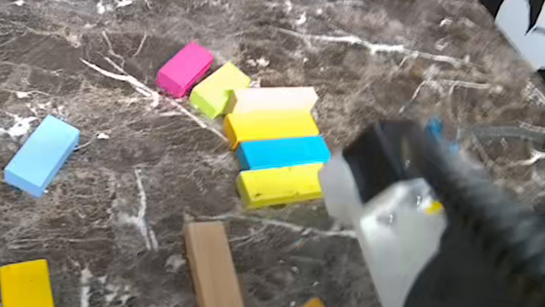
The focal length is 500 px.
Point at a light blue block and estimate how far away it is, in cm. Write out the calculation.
Location: (36, 164)
Endpoints: (19, 188), (65, 122)
Apparent size = √((65 − 19)² + (188 − 122)²) = 80 px
Physical size ≈ 6.2 cm
Distance = focal length × physical size ÷ apparent size = 500 × 6.2 ÷ 80 = 38.8 cm
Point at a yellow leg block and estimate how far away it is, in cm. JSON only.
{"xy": [269, 185], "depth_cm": 43.2}
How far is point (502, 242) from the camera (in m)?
0.115
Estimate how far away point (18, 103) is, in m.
0.415
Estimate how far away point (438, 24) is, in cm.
71.8
